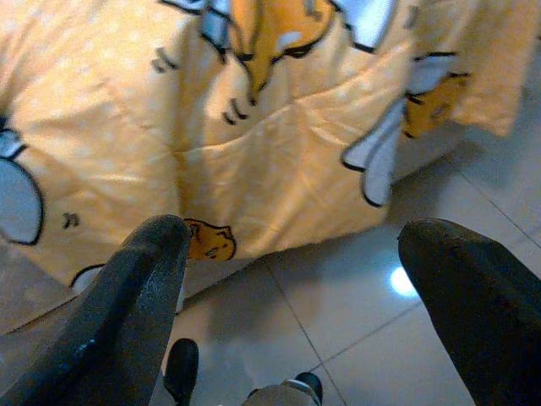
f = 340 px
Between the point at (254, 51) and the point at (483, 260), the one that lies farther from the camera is the point at (254, 51).
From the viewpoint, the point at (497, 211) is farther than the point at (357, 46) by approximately 431 millimeters.
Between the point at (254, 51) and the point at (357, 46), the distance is 111 millimeters.
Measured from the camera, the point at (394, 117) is 406 millimeters away.
